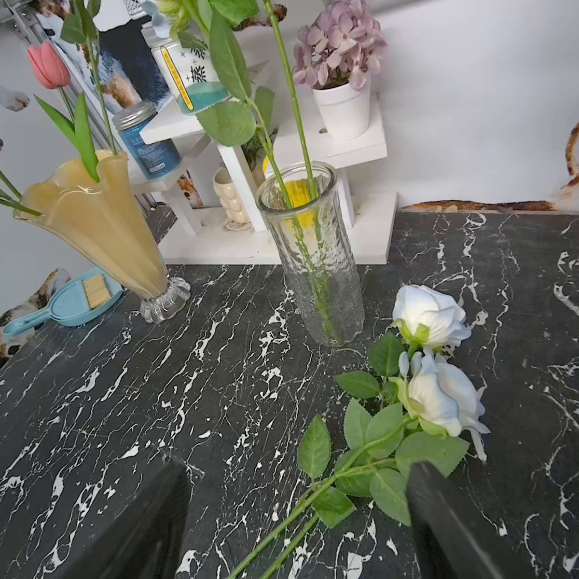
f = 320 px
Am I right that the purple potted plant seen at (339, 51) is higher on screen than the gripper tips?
Yes.

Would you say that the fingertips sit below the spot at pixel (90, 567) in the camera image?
No.

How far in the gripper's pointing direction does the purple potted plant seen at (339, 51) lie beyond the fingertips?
32.8 cm.

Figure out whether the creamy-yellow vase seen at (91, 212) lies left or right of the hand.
Left.

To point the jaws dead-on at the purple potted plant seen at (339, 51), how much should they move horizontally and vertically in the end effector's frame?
3.8 cm right, 14.5 cm up.

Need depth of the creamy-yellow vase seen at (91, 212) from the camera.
39.8 cm.

